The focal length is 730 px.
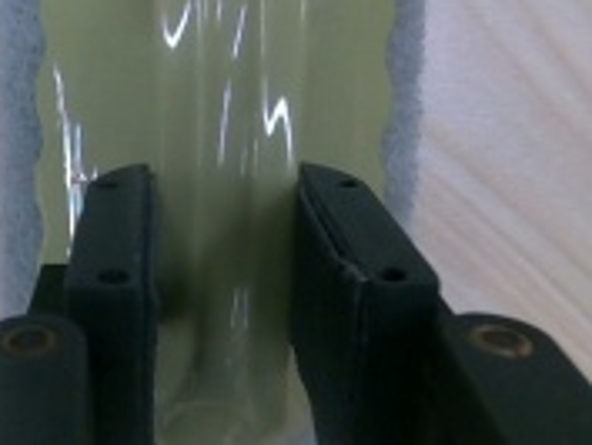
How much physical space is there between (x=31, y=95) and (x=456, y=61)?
0.311 ft

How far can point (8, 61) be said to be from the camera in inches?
5.85

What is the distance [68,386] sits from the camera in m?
0.062

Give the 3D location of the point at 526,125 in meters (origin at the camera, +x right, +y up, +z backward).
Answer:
(0.051, 0.022, -0.177)

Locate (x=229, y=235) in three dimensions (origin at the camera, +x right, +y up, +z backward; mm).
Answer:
(-9, -2, -96)

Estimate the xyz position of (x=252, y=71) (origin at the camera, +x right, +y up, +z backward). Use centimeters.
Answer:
(-0.6, 1.9, -9.4)

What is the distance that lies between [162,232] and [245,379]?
0.074ft

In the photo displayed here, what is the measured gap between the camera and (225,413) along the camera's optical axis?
0.326 ft

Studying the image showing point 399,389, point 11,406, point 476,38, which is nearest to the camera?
point 11,406

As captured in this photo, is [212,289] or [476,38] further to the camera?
[476,38]

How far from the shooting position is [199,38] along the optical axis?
9.2cm

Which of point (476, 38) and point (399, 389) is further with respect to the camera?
point (476, 38)

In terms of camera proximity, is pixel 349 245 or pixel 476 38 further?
pixel 476 38

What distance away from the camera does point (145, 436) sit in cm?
7.9

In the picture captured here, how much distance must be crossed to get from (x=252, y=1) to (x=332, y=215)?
0.029 metres

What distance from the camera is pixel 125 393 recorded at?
0.250ft

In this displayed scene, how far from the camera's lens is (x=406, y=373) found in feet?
0.266

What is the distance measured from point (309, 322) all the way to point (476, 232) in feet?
0.323

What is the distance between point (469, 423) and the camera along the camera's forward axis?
6.9 centimetres

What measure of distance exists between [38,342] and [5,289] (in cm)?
10.2

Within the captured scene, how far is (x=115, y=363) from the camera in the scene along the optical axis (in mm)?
75

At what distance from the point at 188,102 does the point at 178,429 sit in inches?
1.76

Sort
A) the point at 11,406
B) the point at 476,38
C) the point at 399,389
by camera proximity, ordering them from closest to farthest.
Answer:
the point at 11,406, the point at 399,389, the point at 476,38
